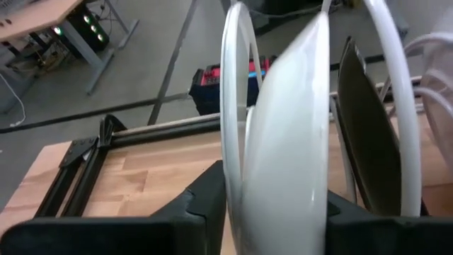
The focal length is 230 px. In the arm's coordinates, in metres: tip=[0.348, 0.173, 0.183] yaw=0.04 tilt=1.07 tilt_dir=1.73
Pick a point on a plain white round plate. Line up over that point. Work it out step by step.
Plain white round plate: at (290, 142)
Spot straight below the gripper: (249, 169)
Gap right in the picture ≈ 0.018 m
Gap up in the picture ≈ -0.013 m (measured in the arm's xy plane; from this camera angle, the point appears above the landing spot)
Picture right, in the arm's axes = (cos(yaw), sin(yaw)) = (cos(0.04), sin(0.04)) = (0.999, 0.040)
Picture up, in the arm's axes = (-sin(yaw), cos(yaw)) = (-0.040, 0.999)
Move = gap right × picture right + gap up × picture up = 0.018 × (0.999, 0.040) + (-0.013) × (-0.040, 0.999) = (0.019, -0.012) m
New position = tip + move = (0.348, 0.173) + (0.019, -0.012) = (0.367, 0.161) m
Distance to move = √(0.019² + (-0.012)²) = 0.022 m
Lined up already (within 0.02 m)? 0.022 ≥ 0.02, so no
